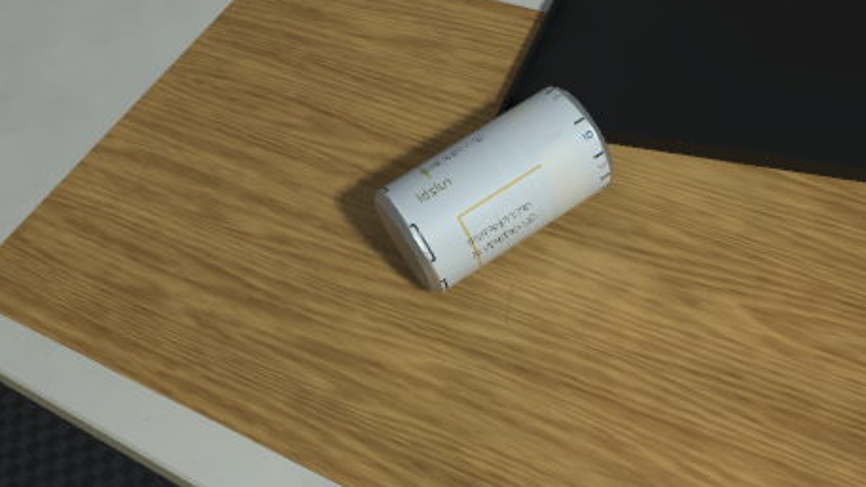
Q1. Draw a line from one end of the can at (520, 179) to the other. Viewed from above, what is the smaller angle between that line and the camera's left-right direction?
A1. about 30°

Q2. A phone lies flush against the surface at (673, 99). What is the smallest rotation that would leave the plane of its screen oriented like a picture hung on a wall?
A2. about 90°

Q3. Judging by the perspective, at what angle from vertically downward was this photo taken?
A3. about 40°

